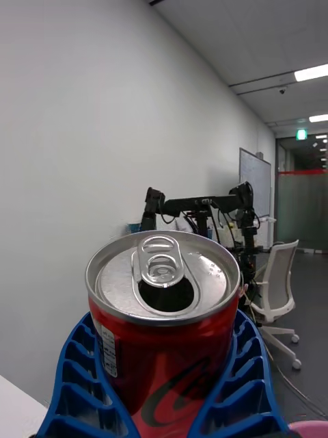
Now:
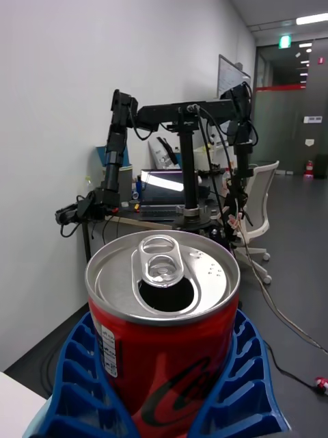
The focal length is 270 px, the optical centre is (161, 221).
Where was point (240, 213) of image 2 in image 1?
[247, 285]
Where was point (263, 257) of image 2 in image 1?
[291, 339]
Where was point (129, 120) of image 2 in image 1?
[158, 208]
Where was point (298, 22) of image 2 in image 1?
[311, 120]
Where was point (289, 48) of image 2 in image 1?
[306, 139]
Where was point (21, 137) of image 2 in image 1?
[69, 216]
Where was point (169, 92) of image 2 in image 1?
[195, 178]
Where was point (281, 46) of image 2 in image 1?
[298, 138]
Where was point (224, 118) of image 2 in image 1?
[232, 207]
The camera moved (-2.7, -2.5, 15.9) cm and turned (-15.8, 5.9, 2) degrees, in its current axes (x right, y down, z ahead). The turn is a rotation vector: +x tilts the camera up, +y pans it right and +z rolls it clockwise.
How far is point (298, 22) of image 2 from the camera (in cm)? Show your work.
In image 1: (311, 120)
Lens distortion: small
With the camera's turn undone = (311, 120) rotated by (15.8, -5.9, -2) degrees = (291, 26)
Disparity in x = 291 - 298 = -7 px, too small to triangulate
Depth by eye: about 475.5 cm
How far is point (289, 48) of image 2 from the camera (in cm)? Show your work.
In image 1: (306, 139)
Lens distortion: small
With the camera's turn undone = (306, 139) rotated by (15.8, -5.9, -2) degrees = (284, 50)
Disparity in x = 284 - 289 = -5 px, too small to triangulate
Depth by eye: about 564.9 cm
